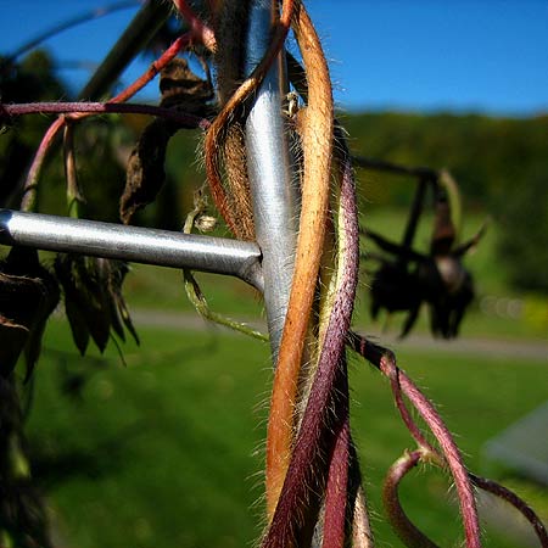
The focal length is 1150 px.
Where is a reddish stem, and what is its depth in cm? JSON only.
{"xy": [115, 100], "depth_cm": 17.8}
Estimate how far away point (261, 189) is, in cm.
14.6
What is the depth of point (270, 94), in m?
0.15
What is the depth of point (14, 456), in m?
0.21
